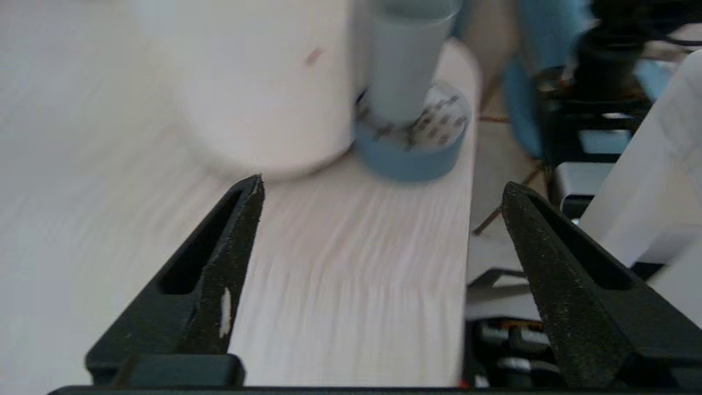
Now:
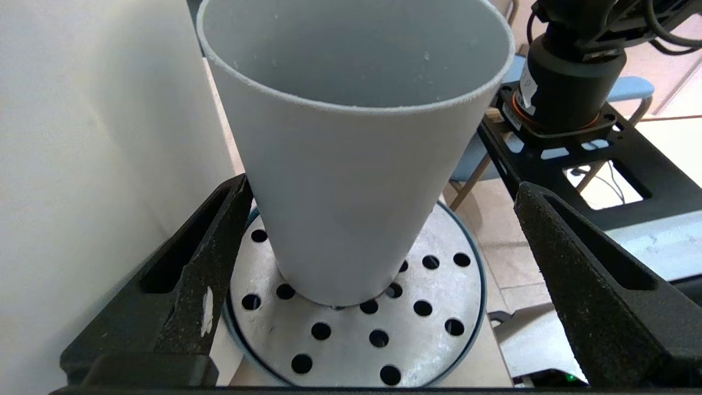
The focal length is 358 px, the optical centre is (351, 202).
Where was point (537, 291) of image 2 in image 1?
hidden
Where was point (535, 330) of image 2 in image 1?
hidden
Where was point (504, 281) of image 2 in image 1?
hidden
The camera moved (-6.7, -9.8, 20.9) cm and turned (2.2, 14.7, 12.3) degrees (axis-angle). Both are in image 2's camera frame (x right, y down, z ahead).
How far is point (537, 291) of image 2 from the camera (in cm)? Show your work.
Match in image 1: hidden, so can't triangulate
Depth ≈ 113.8 cm
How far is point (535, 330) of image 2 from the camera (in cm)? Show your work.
Match in image 1: hidden, so can't triangulate
Depth ≈ 72.4 cm
